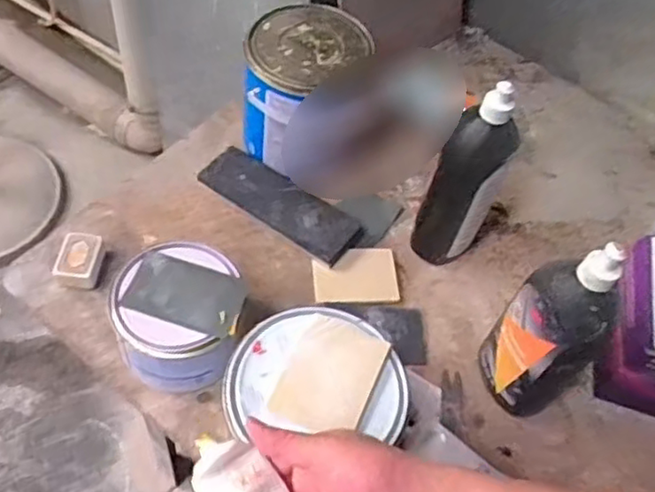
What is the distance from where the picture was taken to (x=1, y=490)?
4.409 feet

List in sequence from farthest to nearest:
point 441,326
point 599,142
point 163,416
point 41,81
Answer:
point 41,81
point 599,142
point 441,326
point 163,416

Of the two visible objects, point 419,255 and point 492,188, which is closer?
point 492,188

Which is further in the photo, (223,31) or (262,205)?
(223,31)

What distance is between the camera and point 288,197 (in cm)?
88.8

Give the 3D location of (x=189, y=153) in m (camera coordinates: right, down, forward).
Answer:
(-0.191, -0.128, 0.924)

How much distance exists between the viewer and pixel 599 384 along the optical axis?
30.23 inches

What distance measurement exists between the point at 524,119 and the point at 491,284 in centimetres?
34.8

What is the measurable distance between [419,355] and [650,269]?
0.28m

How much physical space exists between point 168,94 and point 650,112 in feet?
3.46

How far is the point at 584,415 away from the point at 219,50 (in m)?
0.98

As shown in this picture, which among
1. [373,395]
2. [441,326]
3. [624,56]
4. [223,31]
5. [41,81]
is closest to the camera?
[373,395]

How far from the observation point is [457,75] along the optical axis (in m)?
1.15

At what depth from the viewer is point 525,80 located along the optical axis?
3.677ft

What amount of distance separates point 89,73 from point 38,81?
17.2 centimetres

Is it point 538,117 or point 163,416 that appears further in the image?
point 538,117

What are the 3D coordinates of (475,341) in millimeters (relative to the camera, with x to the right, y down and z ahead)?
(177, 114, 796)

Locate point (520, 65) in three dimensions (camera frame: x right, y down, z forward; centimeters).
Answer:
(33.5, -31.3, 116.0)

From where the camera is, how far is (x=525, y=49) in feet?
4.18

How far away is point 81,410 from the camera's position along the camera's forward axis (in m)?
1.49

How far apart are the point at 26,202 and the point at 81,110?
45.8 cm

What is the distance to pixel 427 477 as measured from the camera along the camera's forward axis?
0.40 m

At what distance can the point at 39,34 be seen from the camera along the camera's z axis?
2282mm
